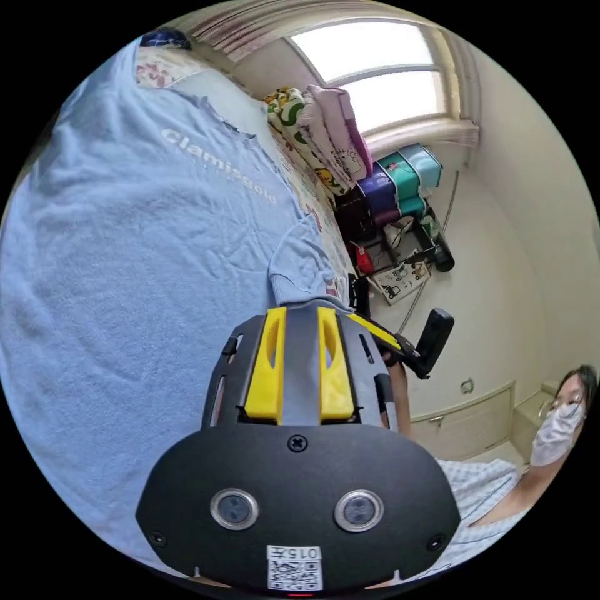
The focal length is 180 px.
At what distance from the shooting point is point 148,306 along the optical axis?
106mm

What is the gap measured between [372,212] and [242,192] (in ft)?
6.60

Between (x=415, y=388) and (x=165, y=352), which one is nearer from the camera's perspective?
(x=165, y=352)

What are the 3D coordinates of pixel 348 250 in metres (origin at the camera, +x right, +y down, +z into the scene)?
(0.583, -0.678, 2.066)

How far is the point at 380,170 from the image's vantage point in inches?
57.59

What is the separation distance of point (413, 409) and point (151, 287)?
2.73 m

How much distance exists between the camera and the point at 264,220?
30.4 cm

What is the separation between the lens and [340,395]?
66mm

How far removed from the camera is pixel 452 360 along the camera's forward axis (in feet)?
5.49

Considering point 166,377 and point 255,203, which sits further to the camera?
point 255,203

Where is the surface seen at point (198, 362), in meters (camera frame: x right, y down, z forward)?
(-0.090, 0.049, 0.133)

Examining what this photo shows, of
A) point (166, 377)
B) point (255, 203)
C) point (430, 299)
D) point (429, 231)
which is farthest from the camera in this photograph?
point (430, 299)

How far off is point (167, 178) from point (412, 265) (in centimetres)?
239.3

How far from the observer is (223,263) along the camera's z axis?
0.634 feet

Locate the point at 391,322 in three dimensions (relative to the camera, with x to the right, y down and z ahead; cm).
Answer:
(118.9, 22.4, 213.3)

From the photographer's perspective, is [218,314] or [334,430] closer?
[334,430]

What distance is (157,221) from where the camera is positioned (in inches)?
4.81

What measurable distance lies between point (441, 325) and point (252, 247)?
314mm

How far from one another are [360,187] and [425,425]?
118.64 inches

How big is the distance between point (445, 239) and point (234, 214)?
252.7cm

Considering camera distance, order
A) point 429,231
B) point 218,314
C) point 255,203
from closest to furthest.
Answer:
point 218,314
point 255,203
point 429,231

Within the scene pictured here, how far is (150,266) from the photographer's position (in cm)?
11.4

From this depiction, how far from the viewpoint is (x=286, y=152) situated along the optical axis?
76.3cm
